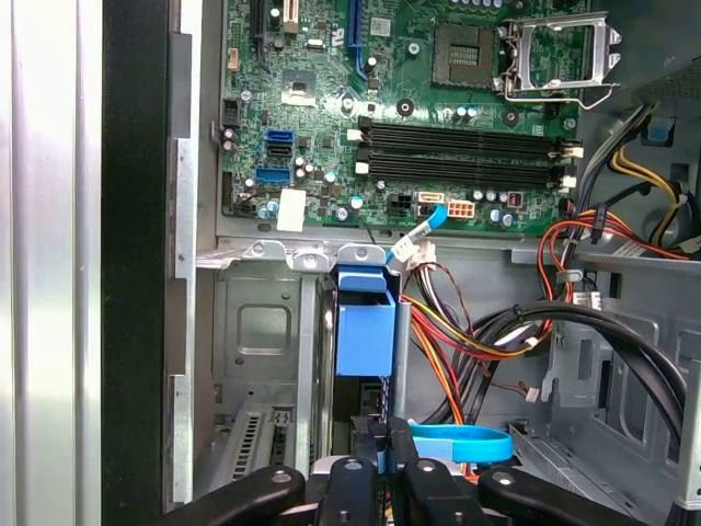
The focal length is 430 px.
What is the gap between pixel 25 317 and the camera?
130mm

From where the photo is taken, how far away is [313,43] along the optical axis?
0.923 feet

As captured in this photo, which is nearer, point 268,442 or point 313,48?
point 268,442

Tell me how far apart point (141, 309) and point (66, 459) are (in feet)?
0.176

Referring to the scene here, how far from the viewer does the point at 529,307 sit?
10.51 inches

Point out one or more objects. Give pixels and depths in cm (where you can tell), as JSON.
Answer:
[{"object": "disk", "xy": [364, 330], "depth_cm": 15.8}, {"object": "flat blue cable", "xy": [461, 443]}]

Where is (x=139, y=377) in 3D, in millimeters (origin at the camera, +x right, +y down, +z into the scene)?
(-67, 34, 136)

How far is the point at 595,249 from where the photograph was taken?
29.4cm

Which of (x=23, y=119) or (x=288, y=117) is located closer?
(x=23, y=119)

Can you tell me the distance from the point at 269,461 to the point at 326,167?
0.185 m

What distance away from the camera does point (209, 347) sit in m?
0.291

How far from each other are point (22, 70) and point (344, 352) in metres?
0.132

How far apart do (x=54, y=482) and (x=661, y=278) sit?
28.4 centimetres

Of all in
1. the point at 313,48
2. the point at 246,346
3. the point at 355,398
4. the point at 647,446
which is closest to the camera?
the point at 355,398

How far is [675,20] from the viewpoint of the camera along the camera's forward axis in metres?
0.238

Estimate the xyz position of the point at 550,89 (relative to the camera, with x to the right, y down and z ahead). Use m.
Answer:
(0.136, -0.122, 0.291)

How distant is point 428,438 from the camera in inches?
6.56

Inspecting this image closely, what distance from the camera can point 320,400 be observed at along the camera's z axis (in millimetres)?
167
